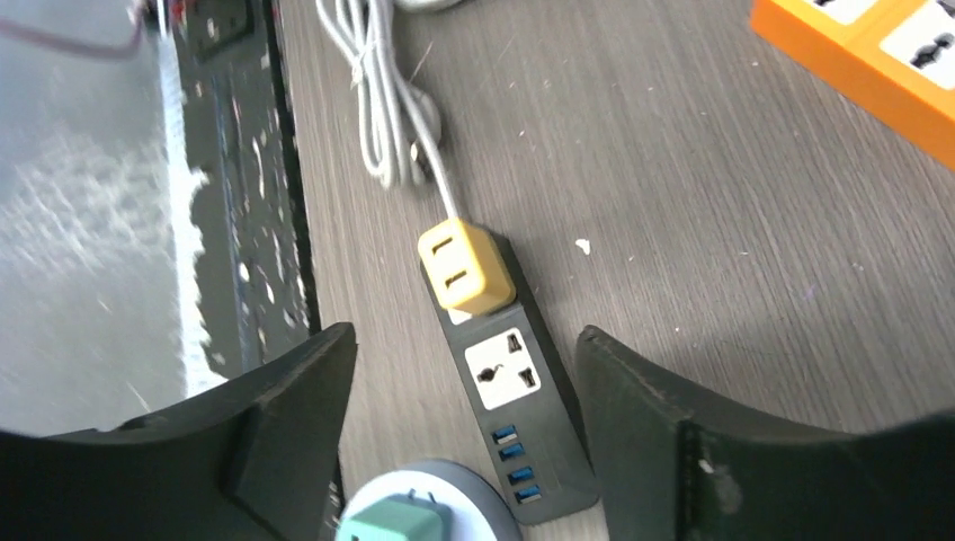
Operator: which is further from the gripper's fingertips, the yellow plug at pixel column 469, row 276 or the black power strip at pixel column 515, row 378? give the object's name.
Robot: The black power strip
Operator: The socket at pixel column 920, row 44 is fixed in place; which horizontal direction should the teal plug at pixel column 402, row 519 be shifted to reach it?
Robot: Right
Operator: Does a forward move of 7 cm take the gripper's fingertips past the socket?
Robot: No
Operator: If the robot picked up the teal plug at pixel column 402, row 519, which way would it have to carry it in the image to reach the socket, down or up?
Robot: Up
